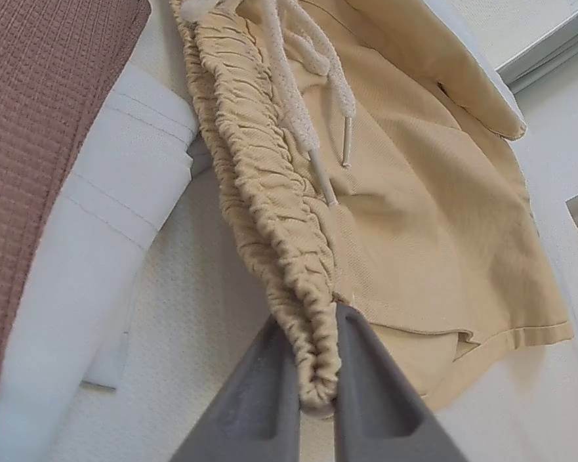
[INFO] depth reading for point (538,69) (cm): 150.8
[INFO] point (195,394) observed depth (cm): 8.8
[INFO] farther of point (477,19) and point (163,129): point (477,19)
